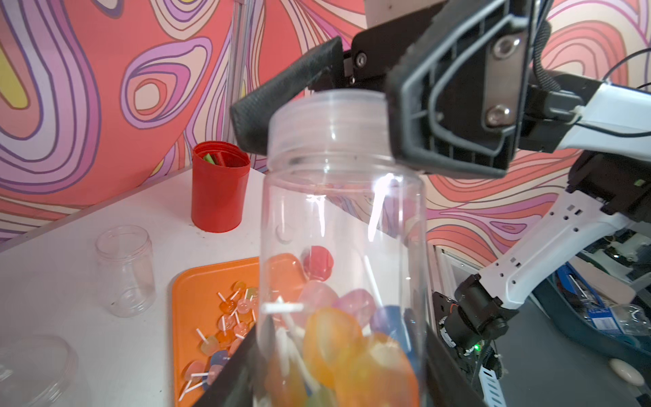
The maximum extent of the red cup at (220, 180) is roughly 184 millimetres.
